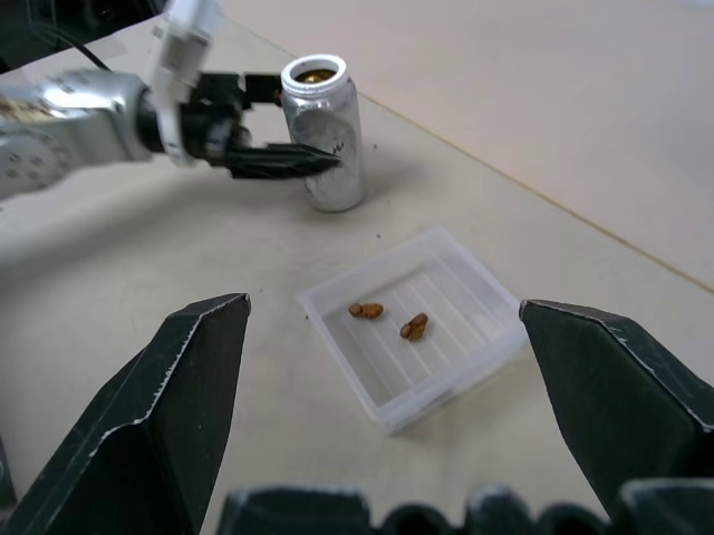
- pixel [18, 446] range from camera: 25 cm
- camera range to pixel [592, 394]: 8 cm
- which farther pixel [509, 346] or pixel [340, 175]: Pixel [340, 175]
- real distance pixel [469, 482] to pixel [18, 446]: 25 cm
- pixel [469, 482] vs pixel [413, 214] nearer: Pixel [469, 482]
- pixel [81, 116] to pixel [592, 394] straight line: 33 cm
